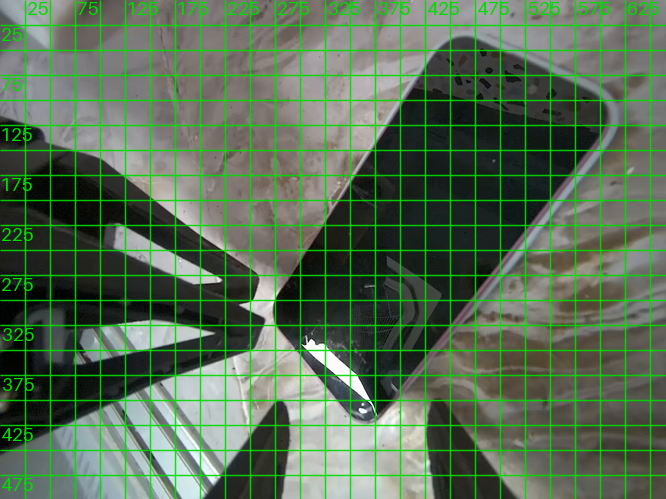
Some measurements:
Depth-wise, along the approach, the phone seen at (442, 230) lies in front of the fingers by 4.8 cm.
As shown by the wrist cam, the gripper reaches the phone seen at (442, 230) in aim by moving up.
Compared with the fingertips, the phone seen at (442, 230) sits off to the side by 3.6 cm to the right.
